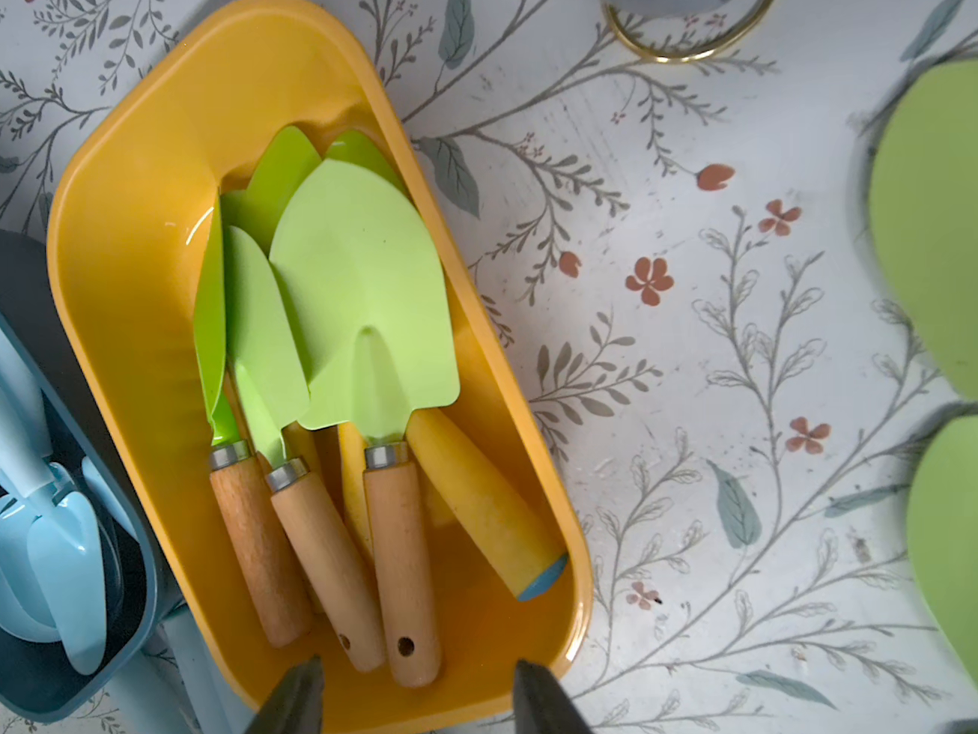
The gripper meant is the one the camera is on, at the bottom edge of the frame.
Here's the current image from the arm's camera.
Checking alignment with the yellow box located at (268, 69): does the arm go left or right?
Left
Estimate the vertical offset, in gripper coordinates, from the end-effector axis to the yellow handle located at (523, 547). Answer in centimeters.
Down 3.3 cm
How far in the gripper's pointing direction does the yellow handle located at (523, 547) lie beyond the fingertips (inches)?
About 3.0 in
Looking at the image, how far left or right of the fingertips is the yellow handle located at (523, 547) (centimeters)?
Right 3.4 cm
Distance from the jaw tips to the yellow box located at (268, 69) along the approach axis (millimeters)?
About 164 mm
